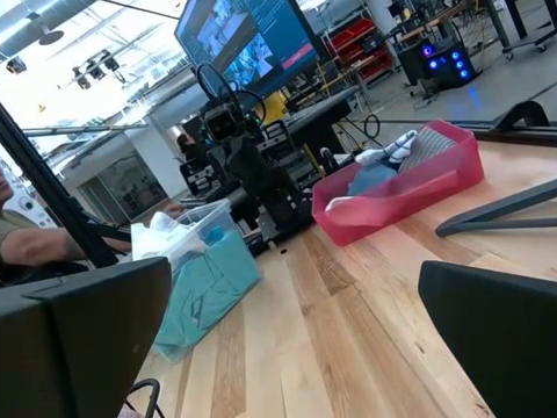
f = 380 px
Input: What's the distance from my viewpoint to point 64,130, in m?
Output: ~4.632 m
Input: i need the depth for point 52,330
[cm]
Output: ~6.4 cm
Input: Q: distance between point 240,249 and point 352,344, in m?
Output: ~0.300 m
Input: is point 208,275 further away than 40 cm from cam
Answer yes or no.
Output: yes
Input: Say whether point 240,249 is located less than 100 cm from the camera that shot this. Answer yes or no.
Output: yes
